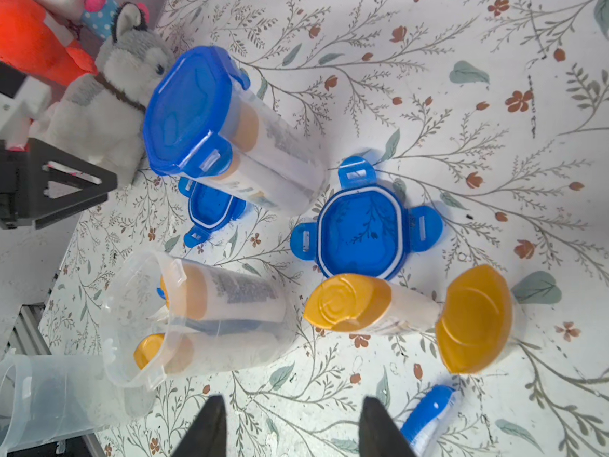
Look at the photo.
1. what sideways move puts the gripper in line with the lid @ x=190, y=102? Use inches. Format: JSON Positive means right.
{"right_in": -2.8}
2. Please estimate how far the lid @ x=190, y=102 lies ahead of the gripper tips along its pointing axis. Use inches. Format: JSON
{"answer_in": 7.0}
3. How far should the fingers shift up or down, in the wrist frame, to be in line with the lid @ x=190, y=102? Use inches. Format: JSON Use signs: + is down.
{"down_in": -2.0}
